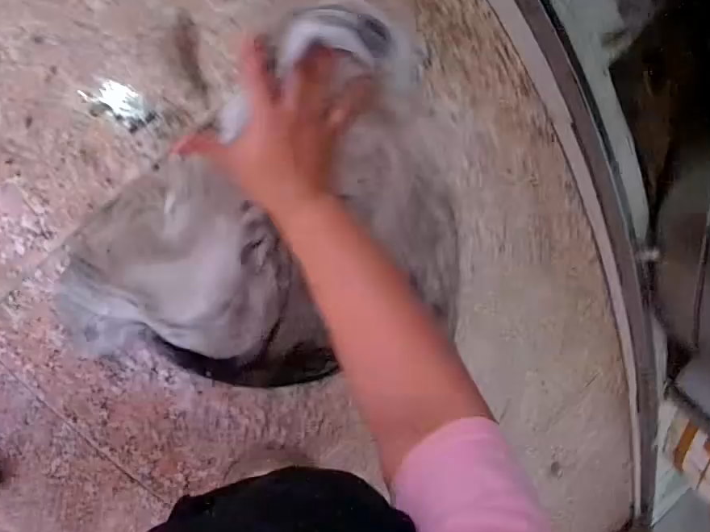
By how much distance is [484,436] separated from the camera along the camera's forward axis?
11.16 inches

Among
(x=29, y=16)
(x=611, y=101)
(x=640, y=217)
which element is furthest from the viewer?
(x=640, y=217)

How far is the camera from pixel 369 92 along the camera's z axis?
0.407 meters

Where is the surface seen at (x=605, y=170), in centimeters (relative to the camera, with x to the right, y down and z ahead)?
(26.7, -9.0, 46.1)

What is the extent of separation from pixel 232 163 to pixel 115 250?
12.4 cm

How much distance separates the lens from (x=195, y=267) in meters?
0.397

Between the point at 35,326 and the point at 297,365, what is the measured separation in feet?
0.836

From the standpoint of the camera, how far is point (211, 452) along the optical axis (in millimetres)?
490

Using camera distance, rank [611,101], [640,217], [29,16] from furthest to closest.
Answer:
[640,217] > [611,101] > [29,16]

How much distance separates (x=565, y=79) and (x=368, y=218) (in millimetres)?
236

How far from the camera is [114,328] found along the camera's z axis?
39.5 cm

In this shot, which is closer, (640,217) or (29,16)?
(29,16)

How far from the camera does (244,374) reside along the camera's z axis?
46.1 centimetres

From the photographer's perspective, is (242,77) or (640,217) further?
(640,217)

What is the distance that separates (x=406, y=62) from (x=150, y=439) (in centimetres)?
44.5

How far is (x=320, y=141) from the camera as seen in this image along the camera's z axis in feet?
1.268

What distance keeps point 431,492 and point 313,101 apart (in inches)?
11.43

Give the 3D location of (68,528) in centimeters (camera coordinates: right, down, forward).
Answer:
(-32.6, 34.1, 47.9)

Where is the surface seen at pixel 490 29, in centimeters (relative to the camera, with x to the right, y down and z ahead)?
(14.7, -22.0, 43.4)

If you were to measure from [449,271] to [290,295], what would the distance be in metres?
0.166

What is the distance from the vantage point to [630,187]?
0.463m

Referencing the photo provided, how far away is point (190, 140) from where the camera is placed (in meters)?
0.371
